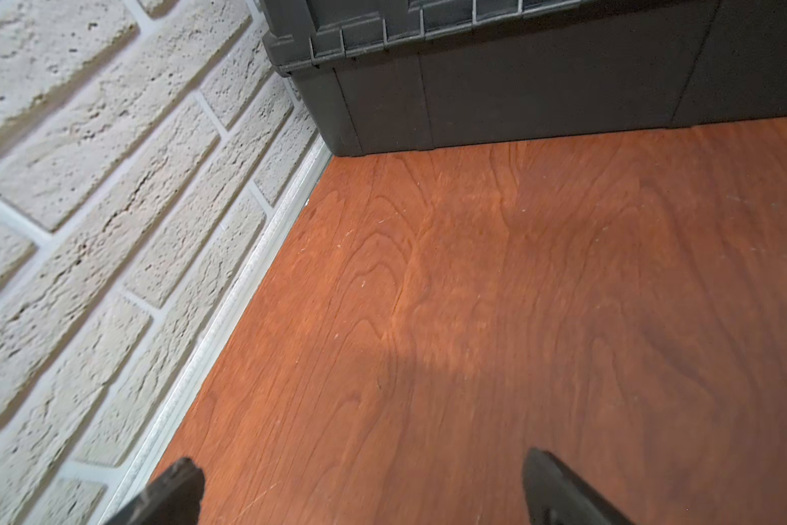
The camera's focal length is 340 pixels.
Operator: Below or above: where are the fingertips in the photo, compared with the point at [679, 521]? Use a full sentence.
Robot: In the photo, the fingertips are above the point at [679, 521].
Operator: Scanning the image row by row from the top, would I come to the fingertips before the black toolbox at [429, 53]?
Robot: No.
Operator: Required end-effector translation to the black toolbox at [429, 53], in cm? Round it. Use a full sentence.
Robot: Measured from the fingertips in the gripper frame, the black toolbox lies 4 centimeters right, 11 centimeters up and 22 centimeters forward.
